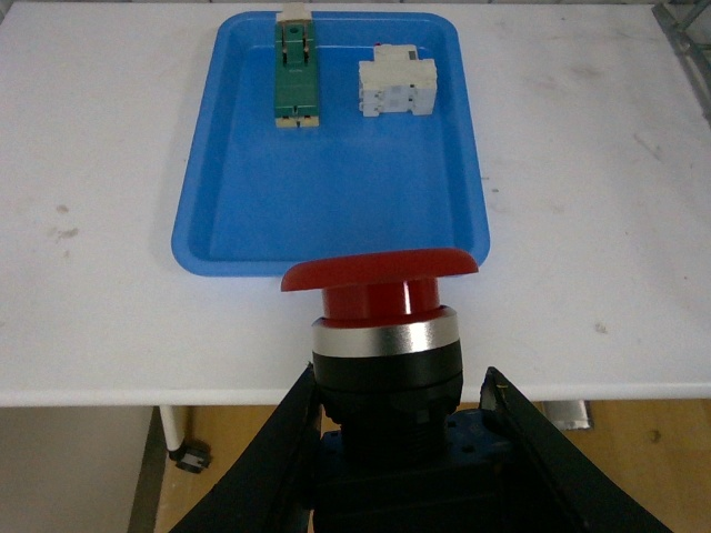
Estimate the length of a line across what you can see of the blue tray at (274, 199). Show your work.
Physical span ≈ 26.3 cm
Edge pixels: (192, 144), (474, 144)
Apparent span = 474 − 192 = 282 px
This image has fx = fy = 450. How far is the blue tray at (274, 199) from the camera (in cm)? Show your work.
Depth = focal length × physical span / apparent span = 450 × 26.3 / 282 = 42.0 cm
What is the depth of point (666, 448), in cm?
96.4
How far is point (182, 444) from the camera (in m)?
0.943
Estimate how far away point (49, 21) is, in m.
0.527
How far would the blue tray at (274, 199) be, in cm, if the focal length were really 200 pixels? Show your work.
Depth = focal length × physical span / apparent span = 200 × 26.3 / 282 = 18.7 cm
